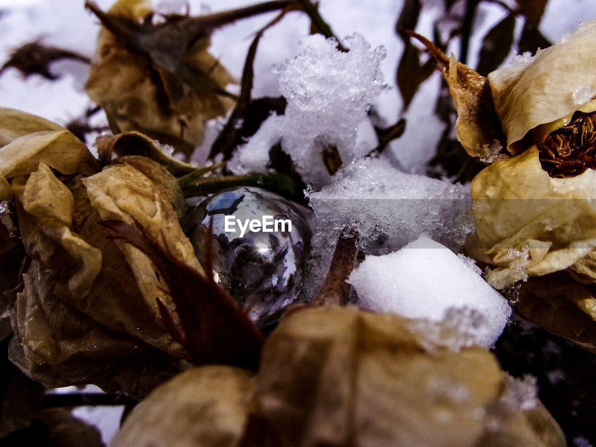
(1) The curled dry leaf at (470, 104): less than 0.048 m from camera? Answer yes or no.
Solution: No.
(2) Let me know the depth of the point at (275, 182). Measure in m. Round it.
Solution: 0.12 m.
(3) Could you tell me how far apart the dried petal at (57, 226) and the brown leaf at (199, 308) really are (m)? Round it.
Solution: 0.03 m.
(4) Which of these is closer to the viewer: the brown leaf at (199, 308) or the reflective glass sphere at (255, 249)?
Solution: The brown leaf.
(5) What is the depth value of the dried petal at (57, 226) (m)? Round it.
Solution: 0.08 m.
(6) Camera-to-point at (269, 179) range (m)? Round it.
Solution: 0.12 m.
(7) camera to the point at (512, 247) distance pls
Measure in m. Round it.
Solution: 0.09 m.
